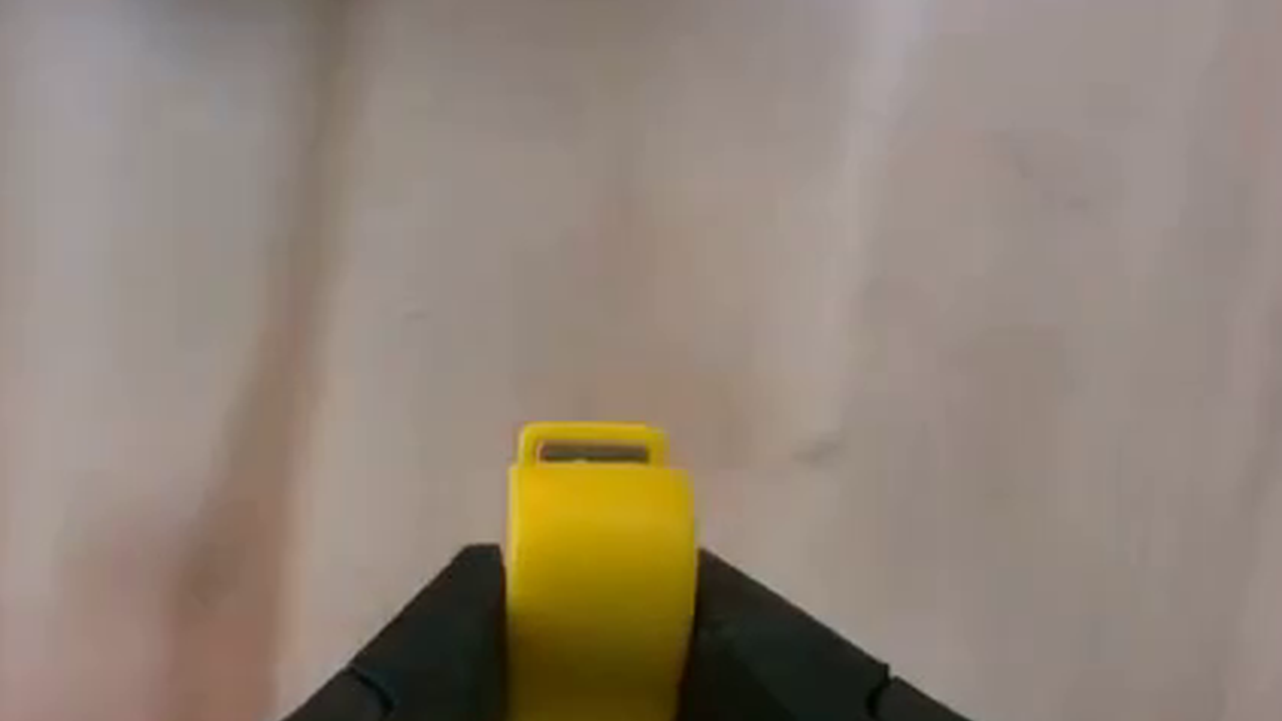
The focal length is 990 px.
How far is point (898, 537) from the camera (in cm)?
16.2
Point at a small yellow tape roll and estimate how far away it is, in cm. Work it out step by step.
Position in the image: (598, 492)
Edges: (507, 608), (692, 608)
Size in the image = 692 − 507 = 185 px
Actual size ≈ 1.7 cm
Depth = focal length × actual size / size in the image = 990 × 1.7 / 185 = 9.1 cm
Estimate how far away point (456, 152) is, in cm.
16.4
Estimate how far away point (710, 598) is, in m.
0.09
